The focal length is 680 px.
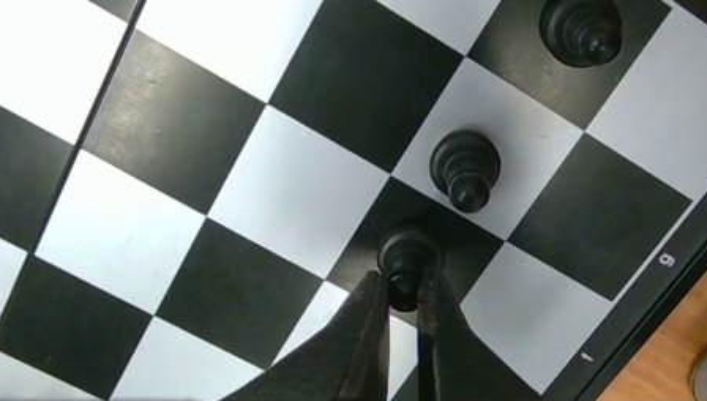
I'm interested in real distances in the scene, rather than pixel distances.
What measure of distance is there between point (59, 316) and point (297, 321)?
0.197 ft

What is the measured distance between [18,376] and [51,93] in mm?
79

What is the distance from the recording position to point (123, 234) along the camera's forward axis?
169 millimetres

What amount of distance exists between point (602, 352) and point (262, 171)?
0.10m

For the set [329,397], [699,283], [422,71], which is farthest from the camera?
[699,283]

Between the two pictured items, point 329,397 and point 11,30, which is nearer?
point 329,397

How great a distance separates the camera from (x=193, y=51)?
0.15 metres

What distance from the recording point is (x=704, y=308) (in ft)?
0.58

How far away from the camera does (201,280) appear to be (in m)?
0.17

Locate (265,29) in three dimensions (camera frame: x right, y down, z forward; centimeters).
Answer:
(-1.8, -3.6, 14.7)

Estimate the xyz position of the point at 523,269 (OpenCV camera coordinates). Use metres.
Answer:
(0.041, 0.017, 0.160)

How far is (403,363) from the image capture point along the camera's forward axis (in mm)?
174

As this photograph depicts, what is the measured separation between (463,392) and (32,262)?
130 mm

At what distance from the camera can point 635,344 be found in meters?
0.17

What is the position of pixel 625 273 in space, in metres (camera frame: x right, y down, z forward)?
(0.066, 0.018, 0.158)

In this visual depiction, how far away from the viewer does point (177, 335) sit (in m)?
0.18

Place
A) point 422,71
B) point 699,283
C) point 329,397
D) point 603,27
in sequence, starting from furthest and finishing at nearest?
point 699,283, point 422,71, point 603,27, point 329,397

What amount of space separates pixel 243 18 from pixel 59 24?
40 millimetres

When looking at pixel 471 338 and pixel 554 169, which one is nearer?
pixel 471 338

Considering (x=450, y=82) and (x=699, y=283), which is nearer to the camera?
(x=450, y=82)

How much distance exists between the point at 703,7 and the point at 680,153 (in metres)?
0.03

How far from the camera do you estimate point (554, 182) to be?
0.497 ft

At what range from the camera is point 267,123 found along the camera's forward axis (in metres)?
0.15
